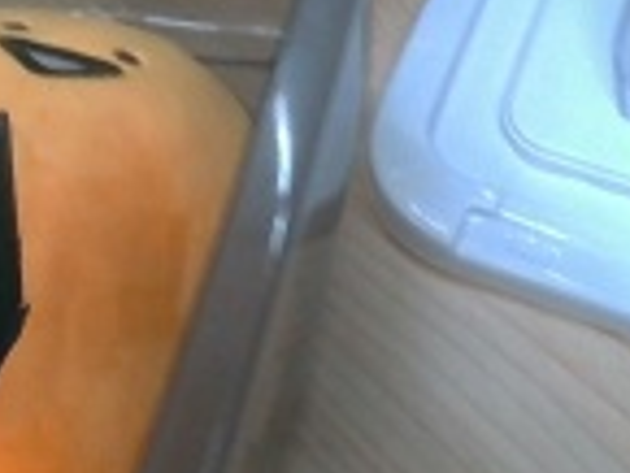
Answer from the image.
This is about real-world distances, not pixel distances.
How far is the spot at (206,236) located from the spot at (527,41)? A rough figure will do. Answer: 16 cm.
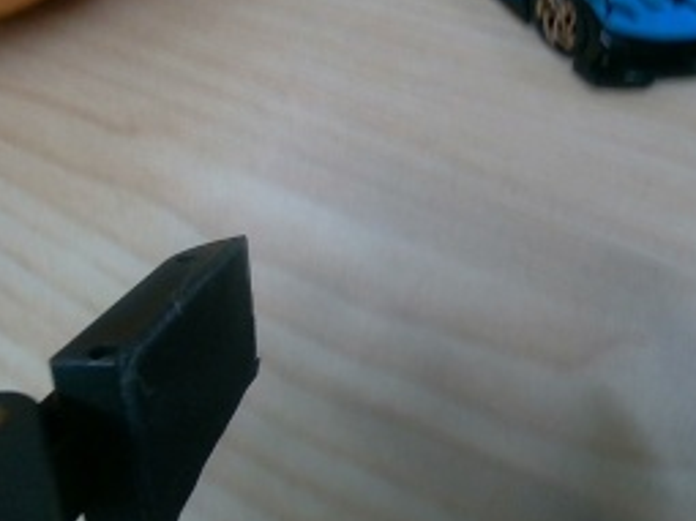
How far is the spot at (454,85) located from the spot at (230,184)? A rough figure will do. Answer: 7 cm.
